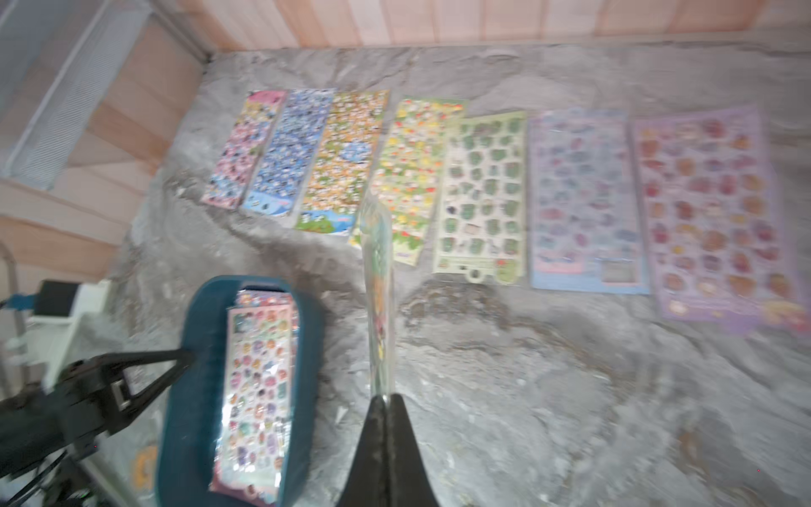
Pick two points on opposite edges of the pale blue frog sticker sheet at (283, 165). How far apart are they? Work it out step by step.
True size ≈ 22.2 cm
Opposite edges: (264, 213), (316, 89)
Size in pixels = √((316 - 264)² + (213 - 89)²) = 134 px
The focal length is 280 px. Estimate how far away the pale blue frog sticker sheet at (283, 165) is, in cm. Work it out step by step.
Depth = focal length × true size / size in pixels = 280 × 22.2 / 134 = 46.4 cm
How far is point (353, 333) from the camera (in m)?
0.35
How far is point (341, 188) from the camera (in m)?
0.41
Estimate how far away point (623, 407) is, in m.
0.25
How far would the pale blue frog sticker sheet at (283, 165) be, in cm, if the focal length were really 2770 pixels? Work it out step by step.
Depth = focal length × true size / size in pixels = 2770 × 22.2 / 134 = 458.9 cm
